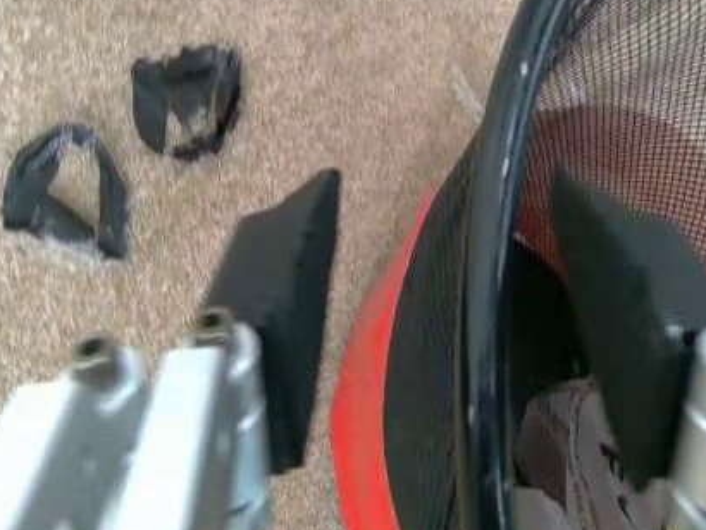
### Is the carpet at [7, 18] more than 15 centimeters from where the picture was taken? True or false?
True.

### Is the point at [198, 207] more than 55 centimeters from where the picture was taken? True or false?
False.

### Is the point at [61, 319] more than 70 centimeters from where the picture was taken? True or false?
False.

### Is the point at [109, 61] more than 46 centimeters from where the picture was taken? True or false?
False.

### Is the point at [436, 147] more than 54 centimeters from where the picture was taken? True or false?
False.

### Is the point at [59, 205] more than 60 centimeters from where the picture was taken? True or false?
False.

